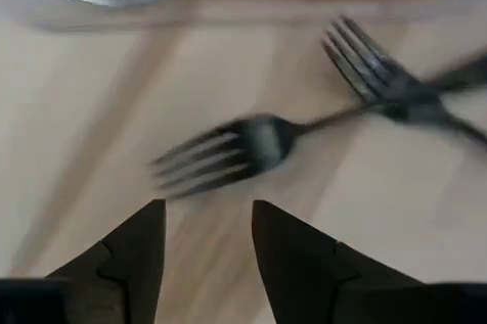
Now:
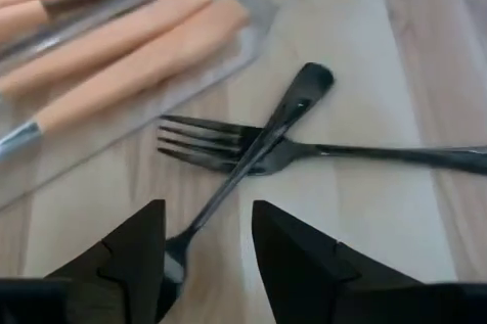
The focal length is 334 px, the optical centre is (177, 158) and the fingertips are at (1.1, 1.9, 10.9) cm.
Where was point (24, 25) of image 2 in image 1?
out of view
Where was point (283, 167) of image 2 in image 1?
[420, 122]
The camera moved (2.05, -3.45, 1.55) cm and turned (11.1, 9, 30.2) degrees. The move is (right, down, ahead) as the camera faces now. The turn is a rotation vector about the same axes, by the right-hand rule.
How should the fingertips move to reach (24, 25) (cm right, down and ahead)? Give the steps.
Same point in image 1: out of view, so can't triangulate
Depth by eye ≈ 15.9 cm
Right of the camera = (x - centre x) · depth / focal length = (24 - 177) · 15.9 / 334 = -7.3 cm
Down from the camera = (y - centre y) · depth / focal length = (25 - 158) · 15.9 / 334 = -6.3 cm
From the fingertips = (right, down, depth) - fingertips = (-7.3, -6.3, 15.9) - (1.1, 1.9, 10.9) = (-8.4, -8.2, 5.0) cm
Would closing now pinch that exact spot? no
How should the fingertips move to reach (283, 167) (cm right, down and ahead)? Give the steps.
Same point in image 1: (420, 122)
Lens distortion: small
With the camera's turn undone = (420, 122) rotated by (-11.1, -9, -30.2) degrees = (315, 93)
Shift in y = 93 - 167 = -74 px
Pixels from centre = 93 - 158 = -65 px
Depth = (focal length · move down - pixels from centre · move ahead) / shift = (334 · (-3.45) - (-65) · 1.55) / (-74) = (-1152.3 - (-100.75)) / (-74) = -1051.55 / (-74) = 14.2 cm
Right of the camera = (x - centre x) · depth / focal length = (283 - 177) · 14.2 / 334 = 4.5 cm
Down from the camera = (y - centre y) · depth / focal length = (167 - 158) · 14.2 / 334 = 0.4 cm
From the fingertips = (right, down, depth) - fingertips = (4.5, 0.4, 14.2) - (1.1, 1.9, 10.9) = (3.4, -1.5, 3.3) cm
Would closing now pinch that exact spot? no
